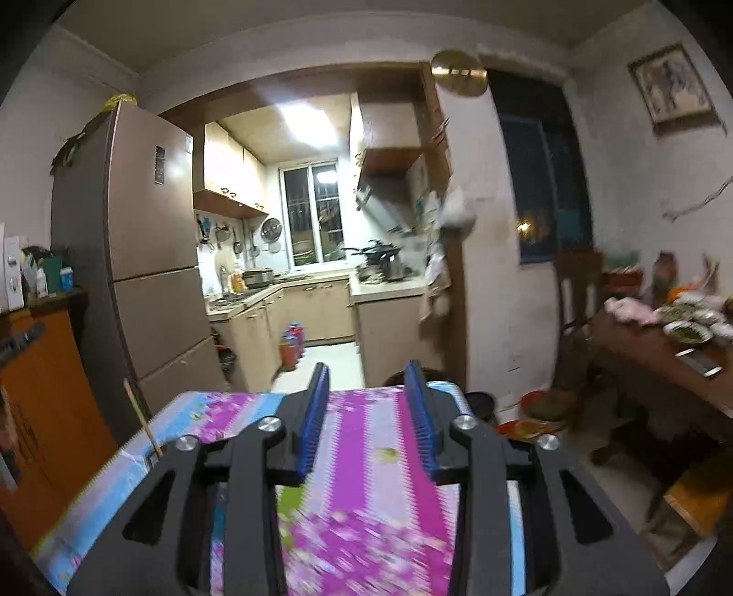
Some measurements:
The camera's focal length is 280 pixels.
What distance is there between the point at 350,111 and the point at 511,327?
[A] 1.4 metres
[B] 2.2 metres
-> B
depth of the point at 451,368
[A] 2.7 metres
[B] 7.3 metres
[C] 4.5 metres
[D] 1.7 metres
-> D
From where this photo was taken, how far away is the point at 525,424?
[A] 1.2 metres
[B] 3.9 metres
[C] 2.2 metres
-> A
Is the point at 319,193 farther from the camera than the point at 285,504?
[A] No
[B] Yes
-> B
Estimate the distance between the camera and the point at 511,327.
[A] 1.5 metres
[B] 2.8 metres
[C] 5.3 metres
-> A
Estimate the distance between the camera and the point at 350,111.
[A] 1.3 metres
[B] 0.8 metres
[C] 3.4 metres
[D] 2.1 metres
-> D
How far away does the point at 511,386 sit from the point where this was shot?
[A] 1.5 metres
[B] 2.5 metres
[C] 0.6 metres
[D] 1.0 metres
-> A
